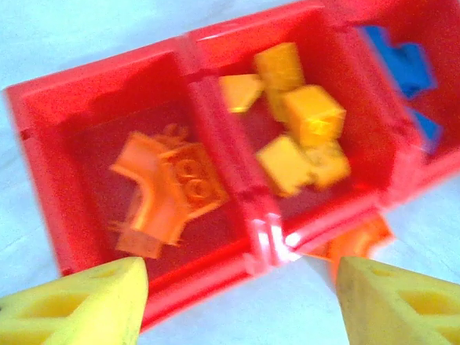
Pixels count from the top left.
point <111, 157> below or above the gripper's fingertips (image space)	above
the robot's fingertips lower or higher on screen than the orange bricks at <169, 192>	lower
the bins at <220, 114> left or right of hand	left
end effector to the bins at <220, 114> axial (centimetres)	13.2
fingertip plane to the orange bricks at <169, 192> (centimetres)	12.8
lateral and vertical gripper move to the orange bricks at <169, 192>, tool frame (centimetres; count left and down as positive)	[+5.2, +5.2]
